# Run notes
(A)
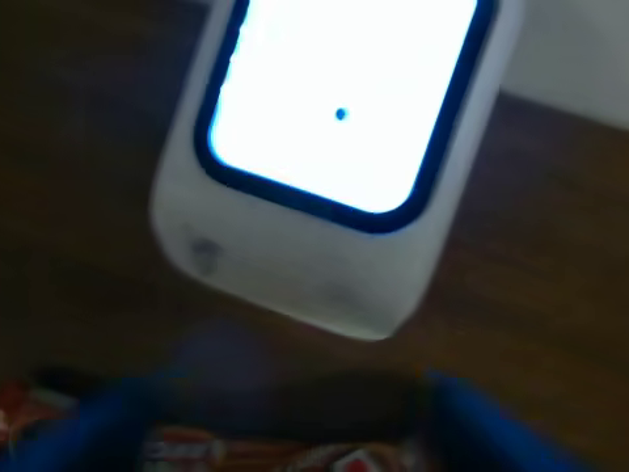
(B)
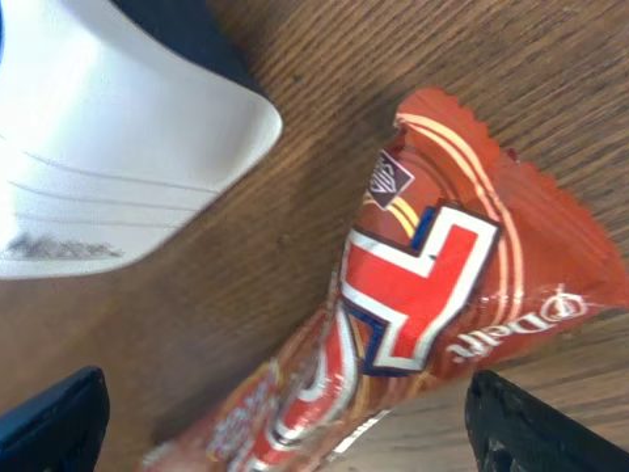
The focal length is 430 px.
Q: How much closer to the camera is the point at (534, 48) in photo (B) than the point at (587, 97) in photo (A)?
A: 11.9cm
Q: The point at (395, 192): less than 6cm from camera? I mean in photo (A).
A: No
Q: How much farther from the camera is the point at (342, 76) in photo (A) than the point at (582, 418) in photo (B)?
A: 2.6cm
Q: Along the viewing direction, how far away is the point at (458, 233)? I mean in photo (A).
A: Approximately 19.4cm
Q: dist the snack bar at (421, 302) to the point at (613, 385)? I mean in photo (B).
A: Approximately 5.1cm
